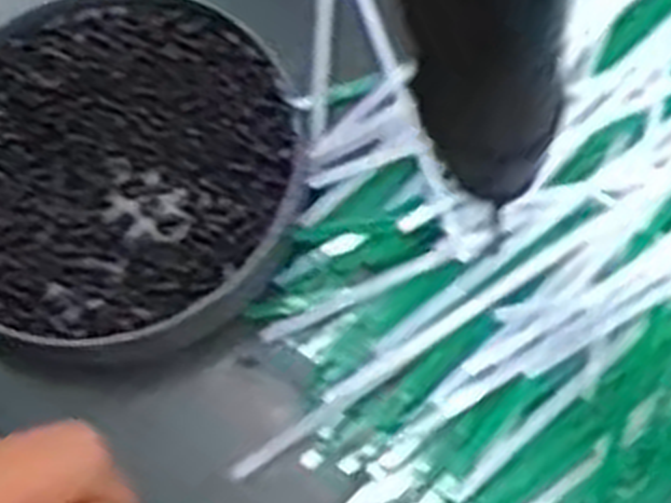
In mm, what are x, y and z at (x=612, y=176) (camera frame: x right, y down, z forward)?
(80, -22, 400)

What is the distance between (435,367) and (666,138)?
96mm

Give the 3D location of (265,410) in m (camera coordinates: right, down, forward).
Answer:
(-0.019, 0.045, 0.399)

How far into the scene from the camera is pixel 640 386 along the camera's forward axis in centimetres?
38.1

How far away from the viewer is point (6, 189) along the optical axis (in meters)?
0.42

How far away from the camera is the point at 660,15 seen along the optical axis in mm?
421

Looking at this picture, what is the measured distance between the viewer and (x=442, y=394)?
1.264ft

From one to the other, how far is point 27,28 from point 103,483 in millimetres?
157

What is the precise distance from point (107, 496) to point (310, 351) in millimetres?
76

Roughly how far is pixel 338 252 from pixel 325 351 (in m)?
0.03

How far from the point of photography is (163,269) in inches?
15.91

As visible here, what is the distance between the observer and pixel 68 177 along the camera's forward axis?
1.373ft

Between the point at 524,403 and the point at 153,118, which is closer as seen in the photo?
the point at 524,403

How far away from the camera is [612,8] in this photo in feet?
1.40

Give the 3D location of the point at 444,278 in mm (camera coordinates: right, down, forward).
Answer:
(31, 8, 398)

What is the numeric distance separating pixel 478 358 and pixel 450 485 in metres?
0.04

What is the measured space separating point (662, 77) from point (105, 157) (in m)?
0.17

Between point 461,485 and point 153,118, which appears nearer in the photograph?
point 461,485

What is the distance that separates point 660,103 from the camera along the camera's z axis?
0.41 m

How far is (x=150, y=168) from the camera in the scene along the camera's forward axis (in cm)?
41.8
